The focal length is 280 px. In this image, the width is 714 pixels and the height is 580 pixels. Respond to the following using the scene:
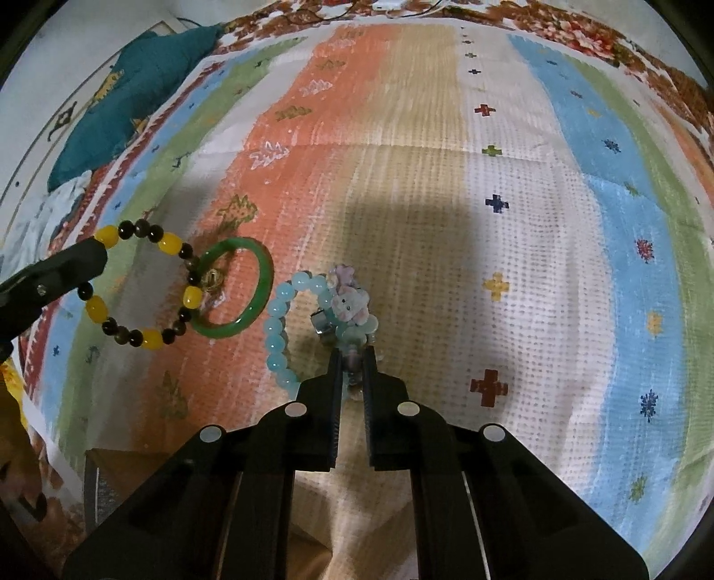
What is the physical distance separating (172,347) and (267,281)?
0.09 meters

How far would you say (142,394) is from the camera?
15.7cm

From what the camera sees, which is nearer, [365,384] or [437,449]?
[437,449]

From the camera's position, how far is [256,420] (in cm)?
13.9

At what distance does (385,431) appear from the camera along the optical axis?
0.07 meters

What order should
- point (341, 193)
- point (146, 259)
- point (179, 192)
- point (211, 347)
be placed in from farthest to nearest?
point (179, 192) → point (146, 259) → point (341, 193) → point (211, 347)

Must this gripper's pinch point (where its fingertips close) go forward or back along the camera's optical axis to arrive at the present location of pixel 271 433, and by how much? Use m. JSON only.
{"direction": "back", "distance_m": 0.063}

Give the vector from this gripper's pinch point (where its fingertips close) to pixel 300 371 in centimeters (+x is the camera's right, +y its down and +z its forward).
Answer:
(-3.2, 0.8, 1.7)

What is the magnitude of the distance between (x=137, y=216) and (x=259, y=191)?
0.617 ft

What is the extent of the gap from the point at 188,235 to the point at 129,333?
0.391 feet

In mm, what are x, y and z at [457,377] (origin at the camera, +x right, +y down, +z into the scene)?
(52, 43, 129)

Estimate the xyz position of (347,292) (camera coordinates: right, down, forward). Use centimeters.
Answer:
(-0.5, 0.0, 14.6)

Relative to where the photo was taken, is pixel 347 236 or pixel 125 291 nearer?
pixel 347 236

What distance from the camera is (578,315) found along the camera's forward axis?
0.12 m

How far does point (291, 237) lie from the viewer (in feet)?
0.59

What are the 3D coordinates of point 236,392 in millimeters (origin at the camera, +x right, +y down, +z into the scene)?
(-72, 61, 148)

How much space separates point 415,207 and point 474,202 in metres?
0.04

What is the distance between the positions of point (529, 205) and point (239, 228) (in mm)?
212

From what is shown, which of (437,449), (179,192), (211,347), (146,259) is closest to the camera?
(437,449)

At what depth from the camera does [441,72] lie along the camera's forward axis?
0.23 m

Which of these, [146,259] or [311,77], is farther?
[311,77]

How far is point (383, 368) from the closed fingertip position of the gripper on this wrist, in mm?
17

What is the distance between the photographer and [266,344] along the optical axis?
155mm

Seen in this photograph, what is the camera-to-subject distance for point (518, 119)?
18.5 cm

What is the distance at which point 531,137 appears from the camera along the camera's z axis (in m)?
0.17

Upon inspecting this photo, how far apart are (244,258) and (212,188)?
102 mm

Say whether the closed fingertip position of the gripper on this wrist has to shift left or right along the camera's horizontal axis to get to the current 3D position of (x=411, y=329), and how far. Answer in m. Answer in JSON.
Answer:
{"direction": "right", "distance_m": 0.028}
